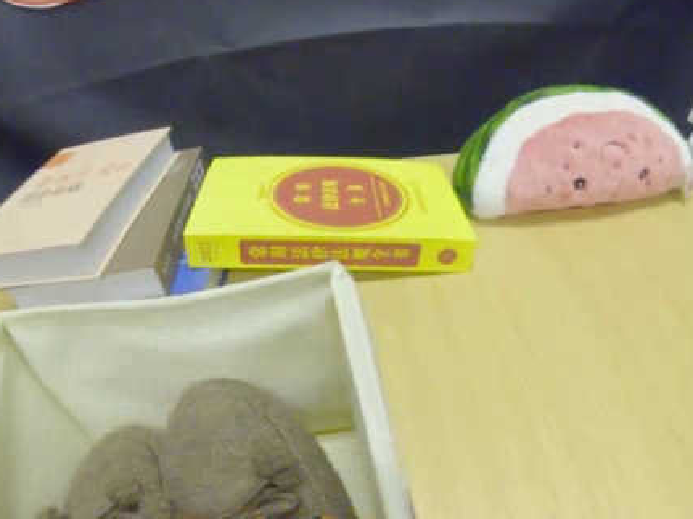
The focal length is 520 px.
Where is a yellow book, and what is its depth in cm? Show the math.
Position in the image: (288, 212)
Edges: (192, 212), (465, 215)
Size in the image = √((465 − 192)² + (215 − 212)²) = 273 px
Real size ≈ 26.5 cm
Distance = focal length × real size / size in the image = 520 × 26.5 / 273 = 50.5 cm
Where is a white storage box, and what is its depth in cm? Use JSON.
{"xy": [87, 365], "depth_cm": 25.8}
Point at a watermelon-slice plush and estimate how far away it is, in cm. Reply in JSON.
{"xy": [574, 148], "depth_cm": 47.8}
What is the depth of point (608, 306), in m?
0.42
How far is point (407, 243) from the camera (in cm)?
46.0
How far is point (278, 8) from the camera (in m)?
0.65
